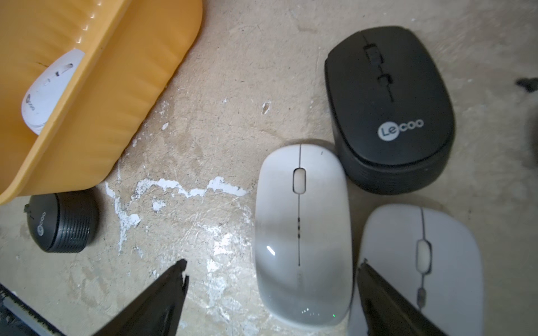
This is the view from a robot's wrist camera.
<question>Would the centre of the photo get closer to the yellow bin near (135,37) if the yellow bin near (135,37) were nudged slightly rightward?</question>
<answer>yes</answer>
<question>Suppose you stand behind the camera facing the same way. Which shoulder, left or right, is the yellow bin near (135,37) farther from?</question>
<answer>right</answer>
